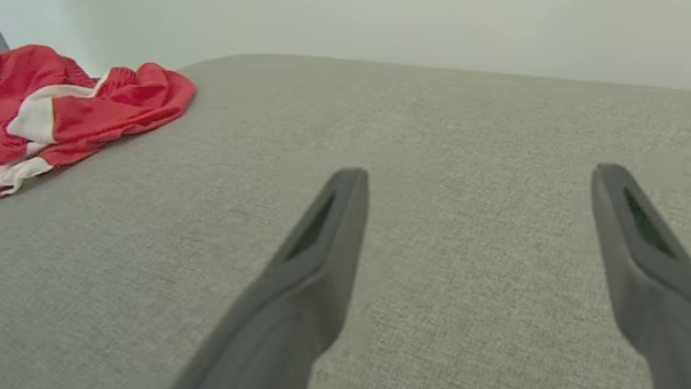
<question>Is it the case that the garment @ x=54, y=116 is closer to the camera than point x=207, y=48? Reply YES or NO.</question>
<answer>YES.</answer>
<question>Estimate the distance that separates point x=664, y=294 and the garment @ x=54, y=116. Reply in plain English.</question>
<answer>49.9 cm</answer>
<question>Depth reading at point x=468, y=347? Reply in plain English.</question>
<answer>Its depth is about 23.0 cm.</answer>
